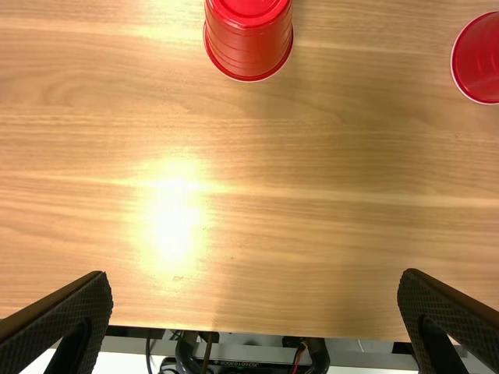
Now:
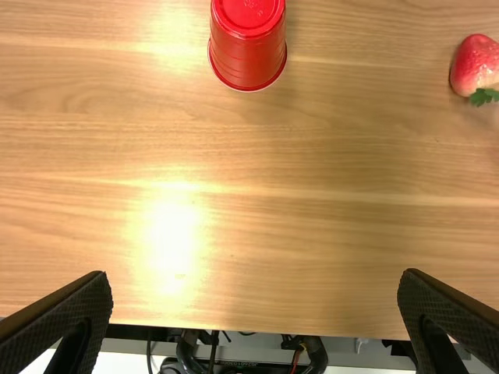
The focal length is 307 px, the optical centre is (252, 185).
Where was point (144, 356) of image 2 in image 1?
[143, 356]
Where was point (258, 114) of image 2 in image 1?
[260, 107]
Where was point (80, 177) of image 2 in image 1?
[68, 176]
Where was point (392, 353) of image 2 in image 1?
[393, 352]
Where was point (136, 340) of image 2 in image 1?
[136, 338]
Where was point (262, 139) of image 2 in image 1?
[264, 134]
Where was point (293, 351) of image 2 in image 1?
[294, 350]
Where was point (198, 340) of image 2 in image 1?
[198, 338]
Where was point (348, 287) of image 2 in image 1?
[353, 290]
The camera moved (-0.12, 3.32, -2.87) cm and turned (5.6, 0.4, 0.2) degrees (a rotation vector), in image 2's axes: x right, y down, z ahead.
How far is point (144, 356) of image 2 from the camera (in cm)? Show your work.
In image 1: (143, 356)
Lens distortion: small
Without the rotation = (143, 356) rotated by (-5.6, -0.4, -0.2) degrees = (134, 399)
Parallax in y = 399 - 356 = 43 px
Pixels from centre = 399 - 185 = 214 px
Depth = (focal length * move down - pixels from centre * move ahead) / parallax = (307 * 3.32 - 214 * (-2.87)) / 43 = (1019.24 - (-614.18)) / 43 = 1633.42 / 43 = 38.0 cm
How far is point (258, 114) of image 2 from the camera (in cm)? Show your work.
In image 1: (260, 107)
Lens distortion: small
Without the rotation = (260, 107) rotated by (-5.6, -0.4, -0.2) degrees = (258, 138)
Parallax in y = 138 - 114 = 24 px
Pixels from centre = 138 - 185 = -47 px
Depth = (focal length * move down - pixels from centre * move ahead) / parallax = (307 * 3.32 - (-47) * (-2.87)) / 24 = (1019.24 - 134.89) / 24 = 884.35 / 24 = 36.8 cm
